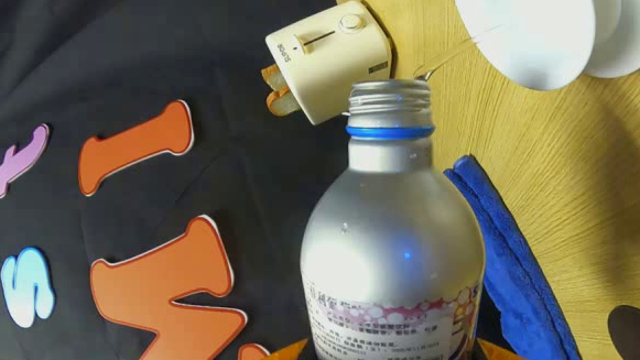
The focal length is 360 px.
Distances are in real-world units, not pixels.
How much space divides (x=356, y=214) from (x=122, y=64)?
26.76 inches

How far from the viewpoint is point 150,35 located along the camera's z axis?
573mm

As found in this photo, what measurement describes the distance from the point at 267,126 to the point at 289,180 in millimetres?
109

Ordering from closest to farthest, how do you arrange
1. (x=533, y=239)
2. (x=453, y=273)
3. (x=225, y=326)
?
(x=453, y=273)
(x=533, y=239)
(x=225, y=326)

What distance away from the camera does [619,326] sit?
18.3cm

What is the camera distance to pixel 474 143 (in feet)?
1.176

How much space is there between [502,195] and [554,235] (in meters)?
0.086

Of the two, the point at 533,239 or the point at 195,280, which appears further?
the point at 195,280

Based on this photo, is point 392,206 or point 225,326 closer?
point 392,206

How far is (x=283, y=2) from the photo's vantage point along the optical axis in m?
0.588

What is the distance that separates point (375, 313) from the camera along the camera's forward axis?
88 mm

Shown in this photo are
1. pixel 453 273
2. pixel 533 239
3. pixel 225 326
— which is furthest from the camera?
pixel 225 326

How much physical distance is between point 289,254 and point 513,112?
41.7cm

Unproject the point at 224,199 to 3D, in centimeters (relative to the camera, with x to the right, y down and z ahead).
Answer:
(-16.1, 3.5, 57.4)

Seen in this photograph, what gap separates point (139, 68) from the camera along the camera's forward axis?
578 millimetres

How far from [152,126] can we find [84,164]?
0.181m

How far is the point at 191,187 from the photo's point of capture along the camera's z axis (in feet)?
1.895

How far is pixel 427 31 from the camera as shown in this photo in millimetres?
317

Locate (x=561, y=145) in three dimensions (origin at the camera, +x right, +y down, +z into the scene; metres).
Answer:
(0.166, -0.031, 0.203)

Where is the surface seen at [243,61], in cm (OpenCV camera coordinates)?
(-14.0, -23.6, 58.3)

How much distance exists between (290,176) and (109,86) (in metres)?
0.422

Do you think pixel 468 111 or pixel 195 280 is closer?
pixel 468 111

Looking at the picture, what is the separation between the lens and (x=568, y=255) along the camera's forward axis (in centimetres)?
24.4
